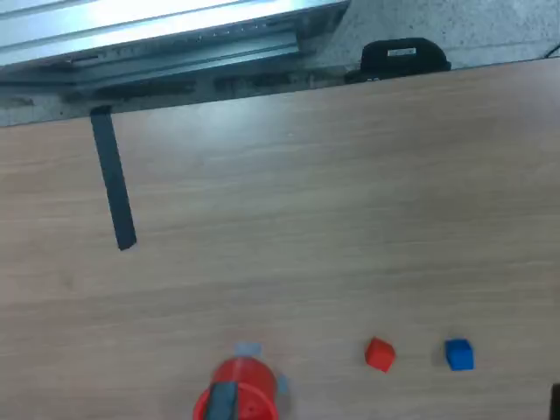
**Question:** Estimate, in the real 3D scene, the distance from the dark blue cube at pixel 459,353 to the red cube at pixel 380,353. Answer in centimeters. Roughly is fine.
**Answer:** 9 centimeters

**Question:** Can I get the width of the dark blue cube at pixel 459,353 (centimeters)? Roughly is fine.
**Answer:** 3 centimeters

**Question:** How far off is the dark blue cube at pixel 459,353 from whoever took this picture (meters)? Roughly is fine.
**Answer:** 0.61 meters

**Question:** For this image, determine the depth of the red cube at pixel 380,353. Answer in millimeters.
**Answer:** 619 millimeters

